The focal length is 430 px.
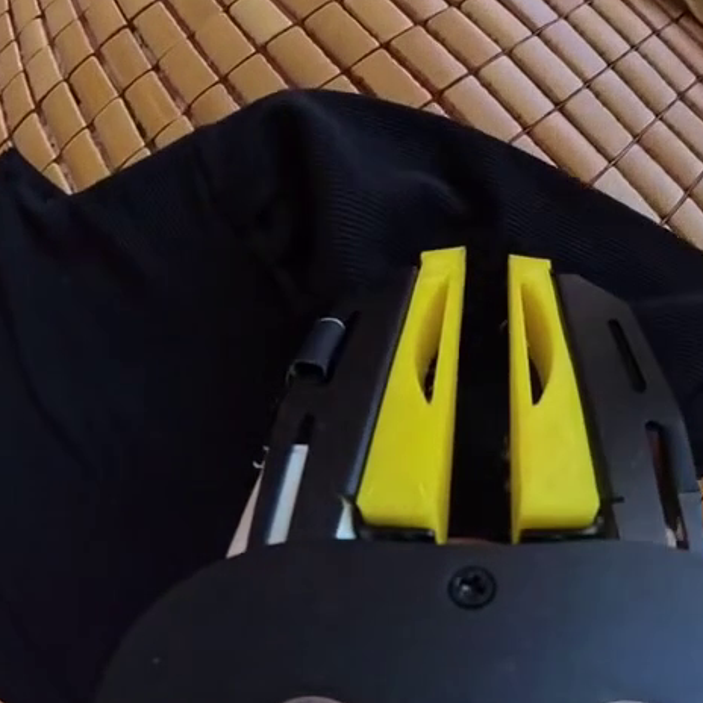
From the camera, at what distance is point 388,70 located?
7.24 inches

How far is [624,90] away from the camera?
0.168 meters

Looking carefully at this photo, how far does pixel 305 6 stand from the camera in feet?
0.614

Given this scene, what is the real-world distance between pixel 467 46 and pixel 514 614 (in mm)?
235

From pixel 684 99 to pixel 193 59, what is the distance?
287 mm

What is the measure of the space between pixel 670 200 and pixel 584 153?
5.6 centimetres

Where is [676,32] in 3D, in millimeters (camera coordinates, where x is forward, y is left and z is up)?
(159, -194, 197)

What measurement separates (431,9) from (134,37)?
179mm

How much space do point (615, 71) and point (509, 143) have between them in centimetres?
8.7

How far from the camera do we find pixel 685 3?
15.0 cm

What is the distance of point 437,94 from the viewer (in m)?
0.182

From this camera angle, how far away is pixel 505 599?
0.165ft

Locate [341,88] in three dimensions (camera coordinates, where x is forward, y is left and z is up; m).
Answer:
(0.187, 0.012, 0.127)

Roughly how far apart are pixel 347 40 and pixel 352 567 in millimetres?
227

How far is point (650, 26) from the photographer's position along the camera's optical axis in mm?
162

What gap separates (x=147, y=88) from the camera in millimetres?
200

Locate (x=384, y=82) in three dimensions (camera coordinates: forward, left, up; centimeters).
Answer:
(18.5, -1.0, 13.1)

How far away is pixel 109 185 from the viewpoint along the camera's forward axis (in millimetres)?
189
